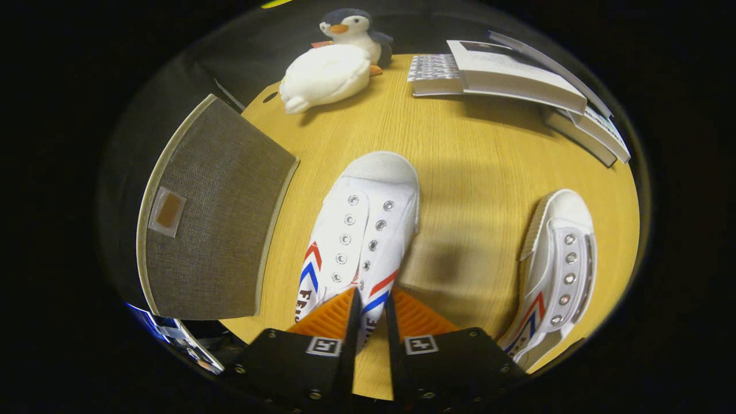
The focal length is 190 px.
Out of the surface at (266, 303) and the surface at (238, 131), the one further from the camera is the surface at (266, 303).
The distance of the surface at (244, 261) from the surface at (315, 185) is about 14 centimetres.
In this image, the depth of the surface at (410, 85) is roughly 26 centimetres.
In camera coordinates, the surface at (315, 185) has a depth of 23 centimetres.
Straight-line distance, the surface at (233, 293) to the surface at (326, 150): 25 centimetres.
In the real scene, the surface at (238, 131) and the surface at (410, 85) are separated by 29 centimetres, point to point.
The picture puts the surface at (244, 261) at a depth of 18 centimetres.
